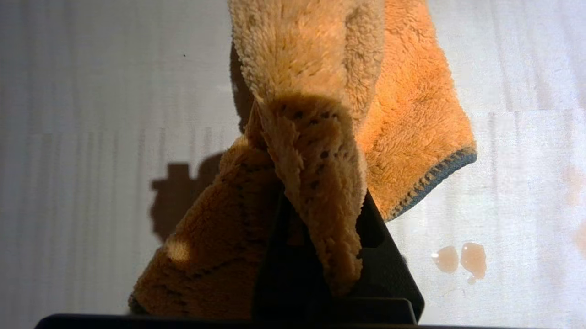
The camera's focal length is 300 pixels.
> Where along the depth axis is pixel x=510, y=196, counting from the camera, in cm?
13.7 cm
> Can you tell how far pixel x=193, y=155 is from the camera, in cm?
13.4 cm
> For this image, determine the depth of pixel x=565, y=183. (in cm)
13.8 cm
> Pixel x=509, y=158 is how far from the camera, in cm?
13.8 cm
